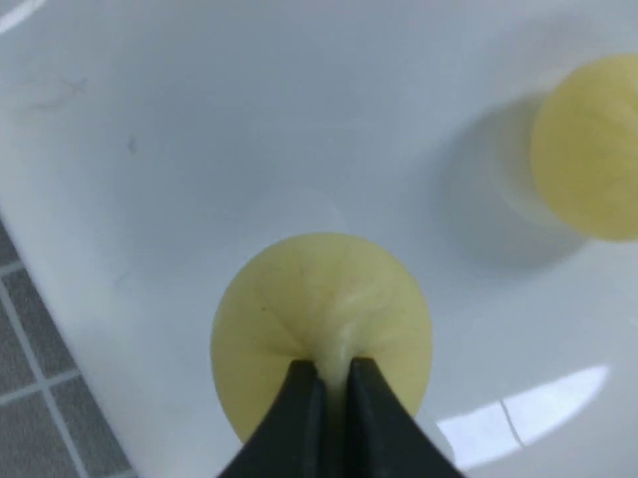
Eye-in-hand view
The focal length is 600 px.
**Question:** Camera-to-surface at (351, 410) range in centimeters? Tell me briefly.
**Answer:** About 9.7 centimeters from the camera.

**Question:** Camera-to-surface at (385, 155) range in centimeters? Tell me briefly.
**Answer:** About 20.5 centimeters from the camera.

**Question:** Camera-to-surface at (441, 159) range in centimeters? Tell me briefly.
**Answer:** About 20.8 centimeters from the camera.

